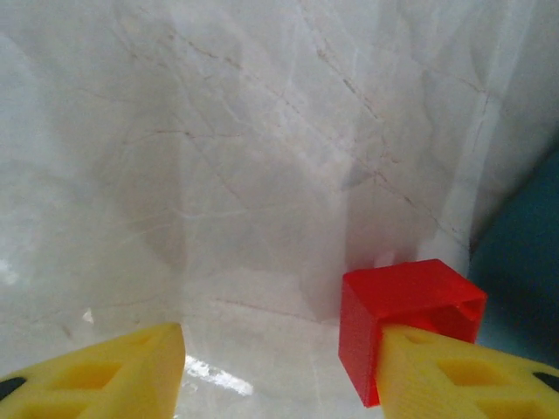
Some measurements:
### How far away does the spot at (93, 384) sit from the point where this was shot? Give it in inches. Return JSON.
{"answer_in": 2.8}

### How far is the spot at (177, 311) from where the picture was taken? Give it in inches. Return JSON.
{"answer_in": 3.9}

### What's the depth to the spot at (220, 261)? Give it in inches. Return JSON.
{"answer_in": 3.8}

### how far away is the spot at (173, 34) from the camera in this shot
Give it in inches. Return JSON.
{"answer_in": 2.9}

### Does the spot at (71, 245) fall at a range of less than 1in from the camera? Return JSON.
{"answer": false}

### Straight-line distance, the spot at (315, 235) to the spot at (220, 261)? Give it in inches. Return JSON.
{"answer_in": 1.1}

